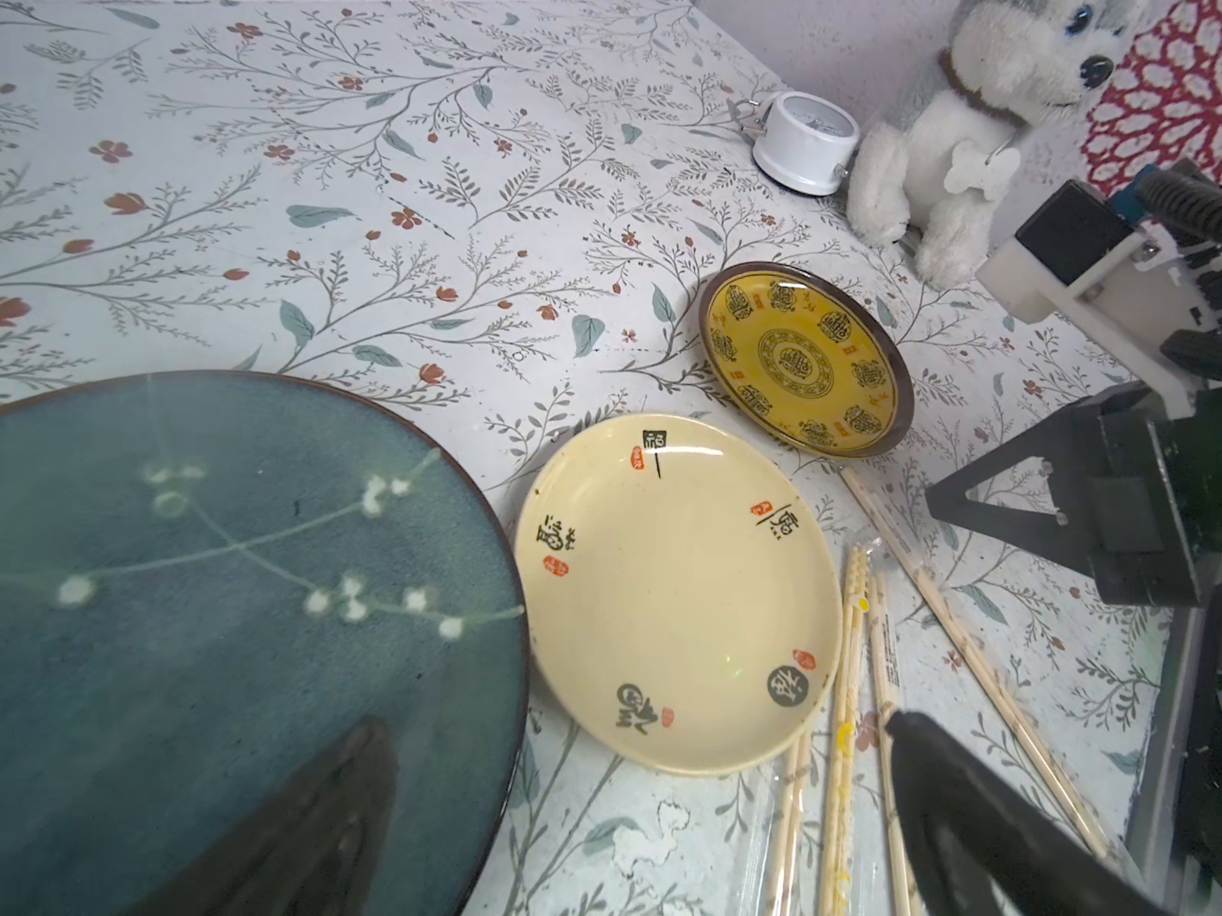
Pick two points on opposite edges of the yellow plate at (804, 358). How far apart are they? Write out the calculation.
Actual size ~ 15.0 cm
Opposite edges: (713, 279), (897, 443)
Apparent size = sqrt((897 - 713)**2 + (443 - 279)**2) = 246 px
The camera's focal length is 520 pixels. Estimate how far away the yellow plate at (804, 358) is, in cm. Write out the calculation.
Distance from the camera = focal length * actual size / apparent size = 520 * 15.0 / 246 = 31.7 cm
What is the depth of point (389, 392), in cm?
24.7
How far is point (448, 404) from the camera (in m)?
0.253
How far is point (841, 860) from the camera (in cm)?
19.7
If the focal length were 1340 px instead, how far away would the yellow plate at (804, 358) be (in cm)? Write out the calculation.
Distance from the camera = focal length * actual size / apparent size = 1340 * 15.0 / 246 = 81.7 cm
